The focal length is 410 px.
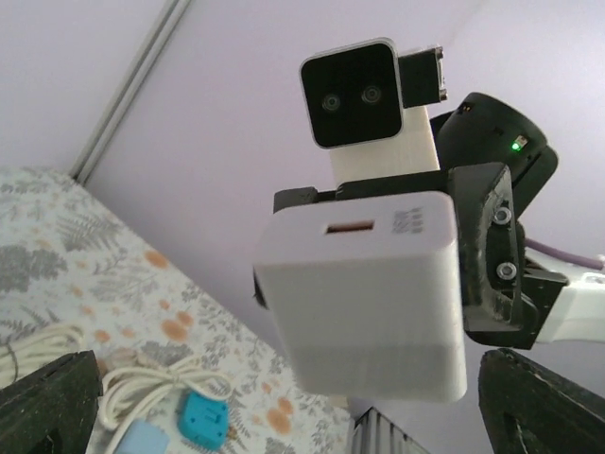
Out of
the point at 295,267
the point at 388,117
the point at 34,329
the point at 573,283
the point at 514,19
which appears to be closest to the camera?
the point at 295,267

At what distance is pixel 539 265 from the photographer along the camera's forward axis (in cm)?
29.3

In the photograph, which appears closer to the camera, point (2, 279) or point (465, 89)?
point (2, 279)

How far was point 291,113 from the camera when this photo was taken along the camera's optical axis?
711 millimetres

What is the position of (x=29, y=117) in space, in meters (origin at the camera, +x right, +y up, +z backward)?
(-0.430, 0.172, -0.615)

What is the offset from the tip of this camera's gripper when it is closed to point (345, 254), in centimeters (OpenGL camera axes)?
(1.4, 2.8, -0.2)

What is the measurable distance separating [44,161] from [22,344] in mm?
466

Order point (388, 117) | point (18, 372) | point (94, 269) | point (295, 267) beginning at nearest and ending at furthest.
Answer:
1. point (295, 267)
2. point (388, 117)
3. point (18, 372)
4. point (94, 269)

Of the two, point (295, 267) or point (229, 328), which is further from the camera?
point (229, 328)

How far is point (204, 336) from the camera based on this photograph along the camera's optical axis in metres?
0.62

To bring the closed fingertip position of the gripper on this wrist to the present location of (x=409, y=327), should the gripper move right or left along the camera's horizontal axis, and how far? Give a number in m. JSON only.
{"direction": "right", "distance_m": 0.030}

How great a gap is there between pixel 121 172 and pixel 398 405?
0.69 metres

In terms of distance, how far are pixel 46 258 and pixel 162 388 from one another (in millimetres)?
250

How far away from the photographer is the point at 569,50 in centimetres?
61.6

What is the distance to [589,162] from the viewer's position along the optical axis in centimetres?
63.0

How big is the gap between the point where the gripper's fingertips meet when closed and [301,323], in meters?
0.02

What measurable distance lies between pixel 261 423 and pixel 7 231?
0.43m

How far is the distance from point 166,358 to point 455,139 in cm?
44.8

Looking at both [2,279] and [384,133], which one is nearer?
[384,133]

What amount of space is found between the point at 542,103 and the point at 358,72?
0.57 m

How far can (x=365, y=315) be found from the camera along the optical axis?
0.335 ft

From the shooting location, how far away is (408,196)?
112 mm

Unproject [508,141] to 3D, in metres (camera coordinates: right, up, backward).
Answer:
(0.117, 0.049, -0.240)

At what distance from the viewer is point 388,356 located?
0.11m

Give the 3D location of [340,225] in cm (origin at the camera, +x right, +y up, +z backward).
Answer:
(1.0, 0.0, -10.9)

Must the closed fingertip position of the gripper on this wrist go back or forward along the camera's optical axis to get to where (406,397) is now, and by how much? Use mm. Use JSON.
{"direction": "forward", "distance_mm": 19}

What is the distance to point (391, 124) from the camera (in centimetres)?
18.7
